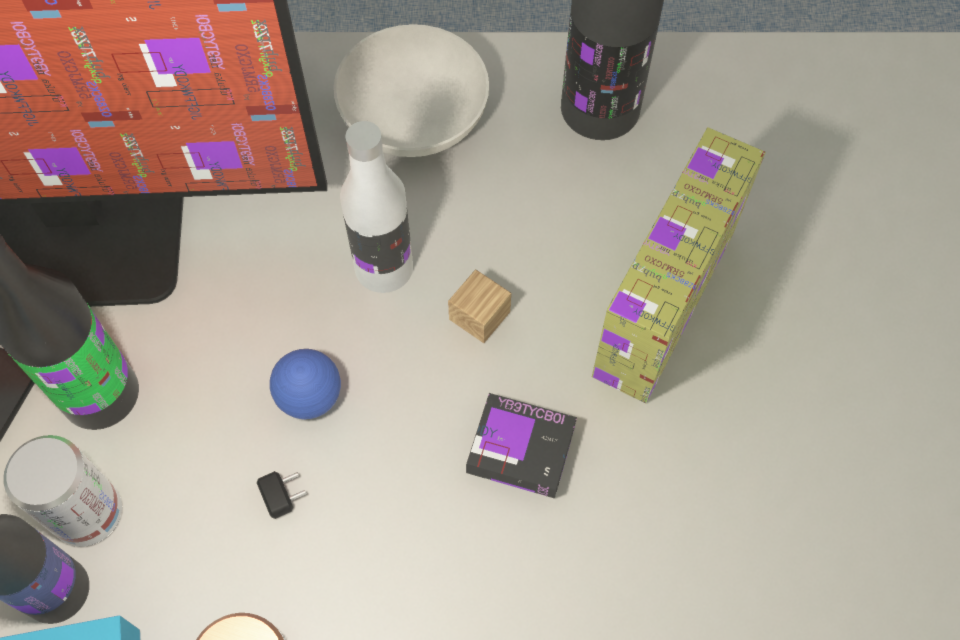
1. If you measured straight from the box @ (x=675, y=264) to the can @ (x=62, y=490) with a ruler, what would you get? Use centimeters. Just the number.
55
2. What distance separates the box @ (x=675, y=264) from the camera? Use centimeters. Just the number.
100
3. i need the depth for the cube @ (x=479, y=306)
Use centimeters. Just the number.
110
